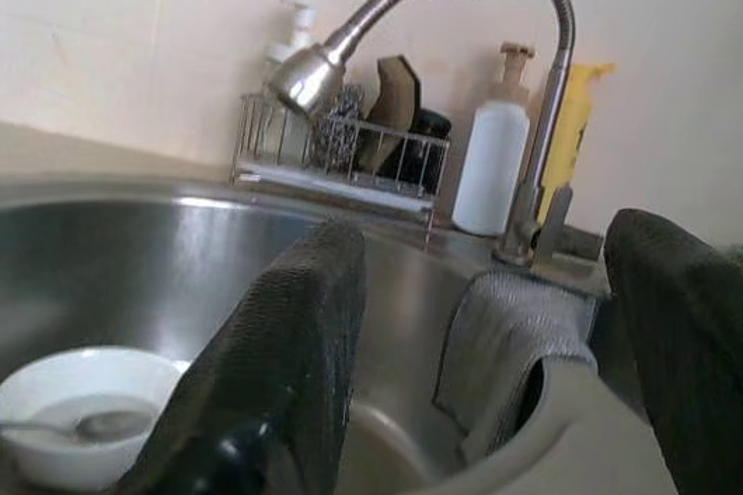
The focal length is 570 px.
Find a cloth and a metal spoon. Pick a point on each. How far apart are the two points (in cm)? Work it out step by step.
Cloth: at (506, 351), depth ~ 38.2 cm
Metal spoon: at (75, 428), depth ~ 39.5 cm
Difference across the image ~ 30.5 cm
Depth difference = 39.5 - 38.2 = 1.3 cm
Distance = sqrt(difference across the image**2 + depth difference**2) = sqrt(30.5**2 + 1.3**2) = 30.5 cm
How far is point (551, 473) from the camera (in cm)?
20.4
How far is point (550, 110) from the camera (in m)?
0.50
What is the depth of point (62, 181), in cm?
43.6
